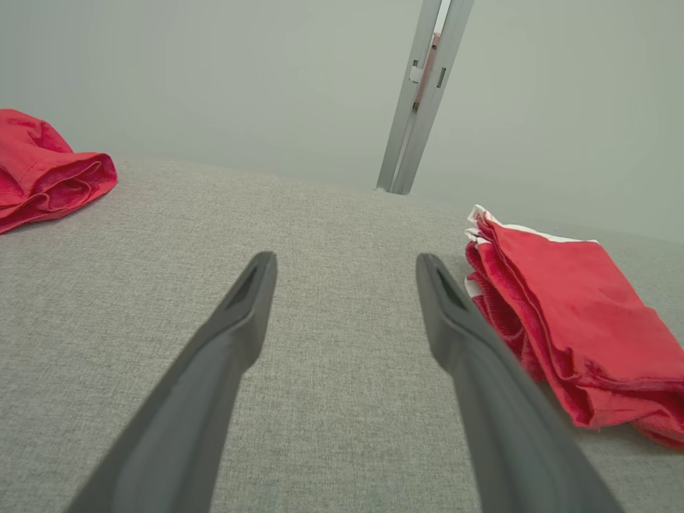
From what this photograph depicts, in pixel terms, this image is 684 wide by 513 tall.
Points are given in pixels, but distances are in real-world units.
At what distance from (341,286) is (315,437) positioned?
116 millimetres

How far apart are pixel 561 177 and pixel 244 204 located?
727 millimetres

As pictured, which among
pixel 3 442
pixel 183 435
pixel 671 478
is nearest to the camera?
pixel 183 435

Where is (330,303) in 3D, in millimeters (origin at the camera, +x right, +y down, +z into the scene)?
(-9, 34, 258)

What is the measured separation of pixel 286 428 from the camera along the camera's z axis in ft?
0.605

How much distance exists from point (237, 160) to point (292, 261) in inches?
20.40

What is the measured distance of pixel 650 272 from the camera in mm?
403

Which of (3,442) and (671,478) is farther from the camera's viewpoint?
(671,478)

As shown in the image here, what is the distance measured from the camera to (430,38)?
610 mm

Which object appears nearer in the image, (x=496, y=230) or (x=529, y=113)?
(x=496, y=230)

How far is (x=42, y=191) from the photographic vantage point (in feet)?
0.897

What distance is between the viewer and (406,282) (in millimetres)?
293

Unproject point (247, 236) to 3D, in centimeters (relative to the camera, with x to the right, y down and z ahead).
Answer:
(-8.3, -1.8, 30.4)

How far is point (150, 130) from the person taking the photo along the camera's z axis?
2.241 feet

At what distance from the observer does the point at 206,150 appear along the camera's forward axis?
713 millimetres

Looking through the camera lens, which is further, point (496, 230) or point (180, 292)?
point (496, 230)

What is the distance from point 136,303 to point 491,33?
69.4cm

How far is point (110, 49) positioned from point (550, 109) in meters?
0.841

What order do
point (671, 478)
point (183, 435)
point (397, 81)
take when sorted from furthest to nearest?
1. point (397, 81)
2. point (671, 478)
3. point (183, 435)

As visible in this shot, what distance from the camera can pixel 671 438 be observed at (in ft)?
0.695

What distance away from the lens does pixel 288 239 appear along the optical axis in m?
0.312

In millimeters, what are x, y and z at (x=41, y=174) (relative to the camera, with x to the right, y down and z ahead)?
(-244, -67, 268)

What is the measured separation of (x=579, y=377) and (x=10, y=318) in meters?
0.330
